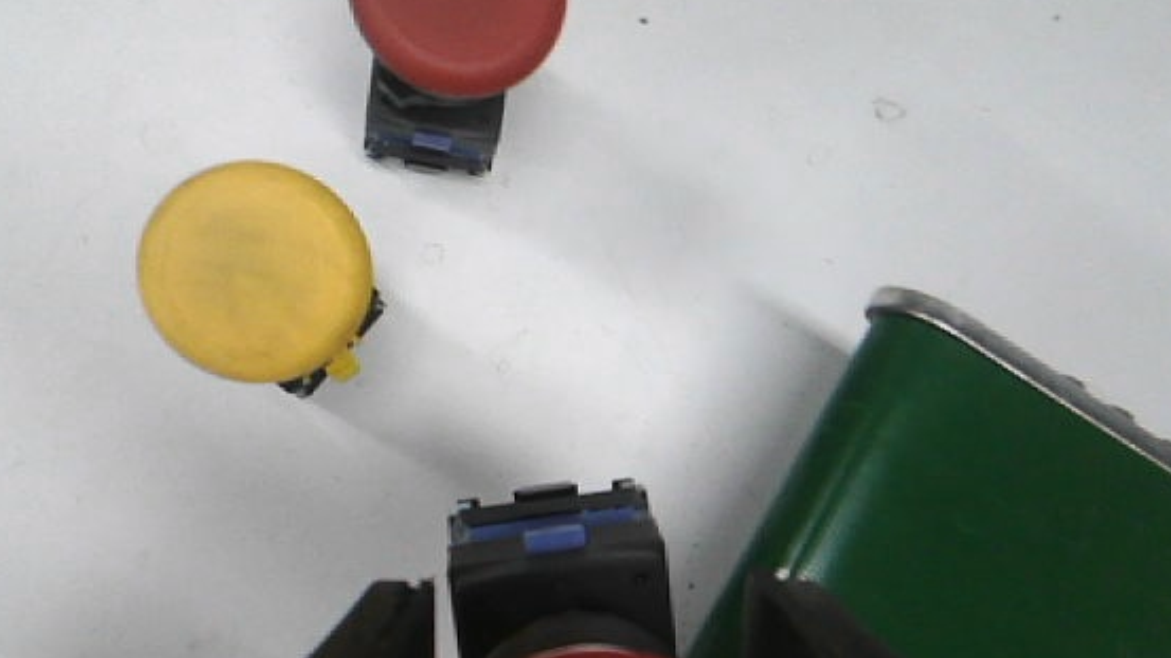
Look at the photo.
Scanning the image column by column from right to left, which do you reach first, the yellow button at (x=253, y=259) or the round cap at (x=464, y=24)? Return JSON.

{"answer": "the round cap"}

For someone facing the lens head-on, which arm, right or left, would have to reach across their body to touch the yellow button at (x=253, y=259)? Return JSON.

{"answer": "left"}

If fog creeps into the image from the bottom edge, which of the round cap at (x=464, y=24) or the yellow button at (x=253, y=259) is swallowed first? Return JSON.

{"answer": "the yellow button"}

